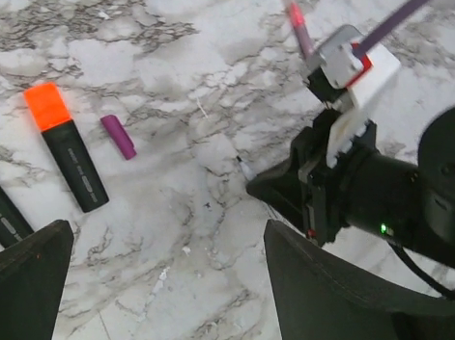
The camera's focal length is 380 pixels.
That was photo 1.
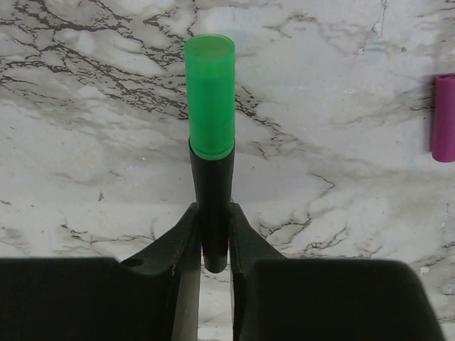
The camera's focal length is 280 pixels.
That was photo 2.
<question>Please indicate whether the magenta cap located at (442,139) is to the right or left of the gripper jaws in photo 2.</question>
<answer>right</answer>
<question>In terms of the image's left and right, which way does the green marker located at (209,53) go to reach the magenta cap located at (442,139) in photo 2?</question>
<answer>right</answer>
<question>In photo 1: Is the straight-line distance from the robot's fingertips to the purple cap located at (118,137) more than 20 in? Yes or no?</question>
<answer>No.</answer>
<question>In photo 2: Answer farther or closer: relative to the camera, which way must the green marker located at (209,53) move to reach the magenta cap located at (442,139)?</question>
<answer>farther</answer>
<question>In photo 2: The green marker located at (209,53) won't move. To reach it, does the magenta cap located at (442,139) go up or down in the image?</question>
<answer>up</answer>
